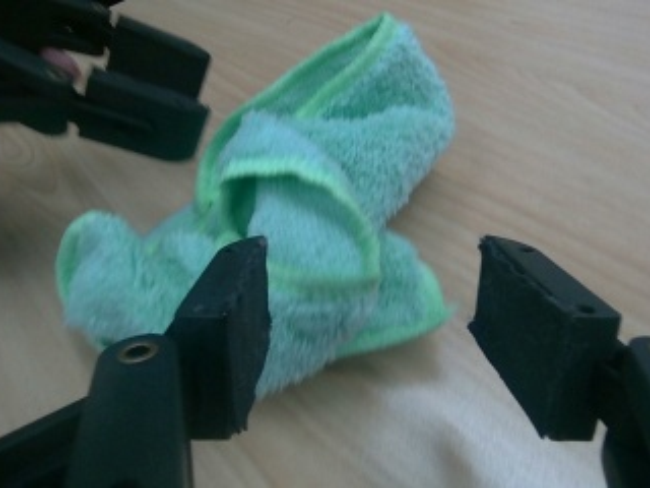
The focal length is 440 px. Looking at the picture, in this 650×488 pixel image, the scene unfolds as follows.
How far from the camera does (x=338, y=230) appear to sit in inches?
4.46

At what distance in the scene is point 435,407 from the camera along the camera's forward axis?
139 millimetres

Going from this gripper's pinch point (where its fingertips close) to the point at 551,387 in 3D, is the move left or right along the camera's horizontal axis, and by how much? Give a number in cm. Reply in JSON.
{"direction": "right", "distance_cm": 2.6}

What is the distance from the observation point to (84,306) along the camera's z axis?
0.515ft

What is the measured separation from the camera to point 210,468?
137mm

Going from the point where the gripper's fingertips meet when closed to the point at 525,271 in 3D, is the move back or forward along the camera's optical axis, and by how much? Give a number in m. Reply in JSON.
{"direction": "back", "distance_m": 0.031}

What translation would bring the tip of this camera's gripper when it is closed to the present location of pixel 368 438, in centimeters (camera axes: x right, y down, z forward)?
(0.2, 5.4, 2.4)

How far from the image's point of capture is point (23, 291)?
19.6cm

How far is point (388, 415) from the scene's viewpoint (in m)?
0.14

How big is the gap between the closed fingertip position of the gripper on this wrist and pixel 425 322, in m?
0.05

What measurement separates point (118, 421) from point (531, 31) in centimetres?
32.4

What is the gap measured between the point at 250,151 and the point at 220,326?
0.07 meters

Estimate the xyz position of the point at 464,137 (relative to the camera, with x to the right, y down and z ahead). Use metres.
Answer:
(0.071, -0.054, 0.224)

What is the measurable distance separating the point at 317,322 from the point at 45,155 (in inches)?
9.33

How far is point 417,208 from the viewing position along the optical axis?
19.6 cm

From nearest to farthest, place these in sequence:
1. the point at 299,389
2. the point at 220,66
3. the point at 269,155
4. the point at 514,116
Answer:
the point at 269,155
the point at 299,389
the point at 514,116
the point at 220,66

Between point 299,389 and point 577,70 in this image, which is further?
point 577,70

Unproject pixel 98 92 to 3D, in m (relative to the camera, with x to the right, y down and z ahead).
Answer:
(-0.078, -0.052, 0.154)

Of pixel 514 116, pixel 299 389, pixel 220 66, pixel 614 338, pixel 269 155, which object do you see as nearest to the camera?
pixel 614 338

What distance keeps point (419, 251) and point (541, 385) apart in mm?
108

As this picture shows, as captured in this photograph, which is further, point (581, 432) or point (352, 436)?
point (352, 436)

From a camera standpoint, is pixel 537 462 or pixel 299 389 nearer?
pixel 537 462

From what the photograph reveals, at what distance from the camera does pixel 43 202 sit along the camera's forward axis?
235mm

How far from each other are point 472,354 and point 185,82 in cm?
16.3

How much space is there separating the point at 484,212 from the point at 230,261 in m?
0.14

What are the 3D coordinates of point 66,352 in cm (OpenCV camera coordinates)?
(-10.0, 4.2, 17.2)

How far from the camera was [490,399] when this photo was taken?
0.454 ft
